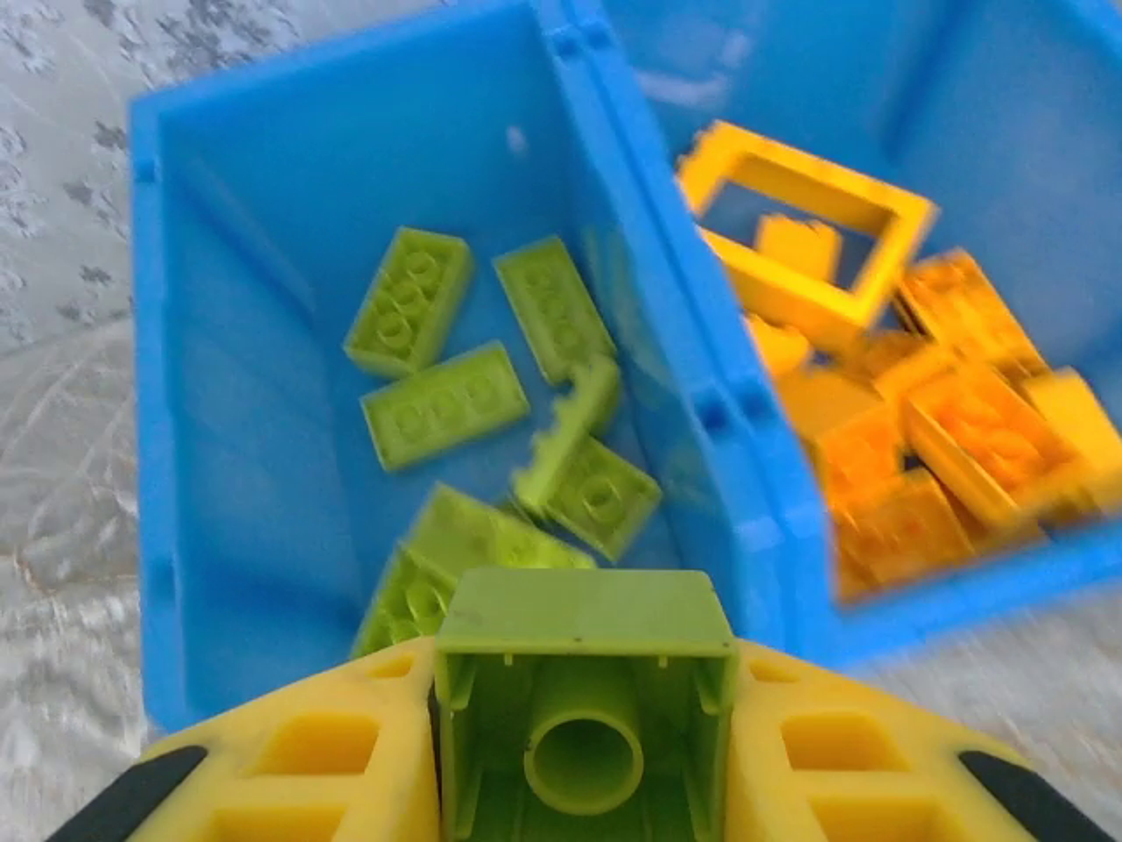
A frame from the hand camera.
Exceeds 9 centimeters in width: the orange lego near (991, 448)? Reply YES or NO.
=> NO
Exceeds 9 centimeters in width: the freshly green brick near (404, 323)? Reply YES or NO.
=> NO
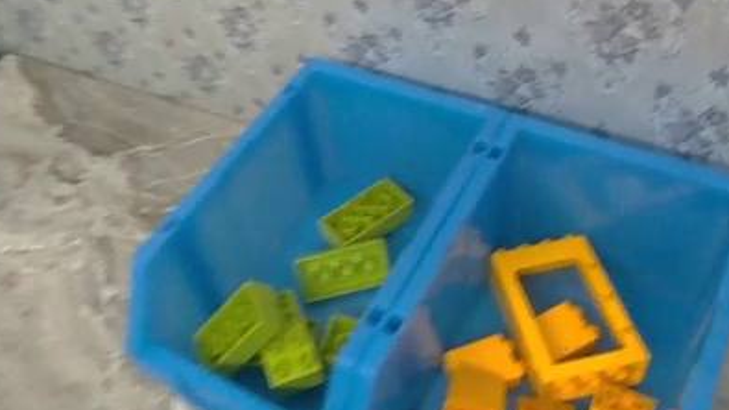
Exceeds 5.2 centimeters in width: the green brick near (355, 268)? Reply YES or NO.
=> NO
